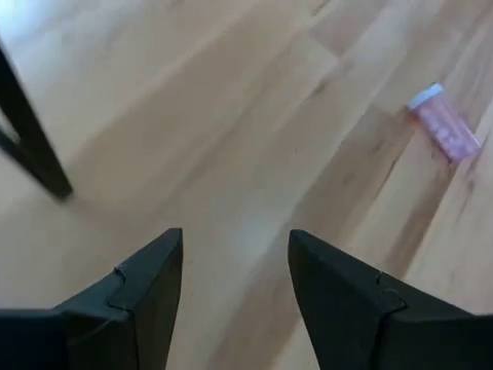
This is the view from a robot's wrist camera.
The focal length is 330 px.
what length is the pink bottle 2.6 inches.
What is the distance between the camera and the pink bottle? 10.6 inches.
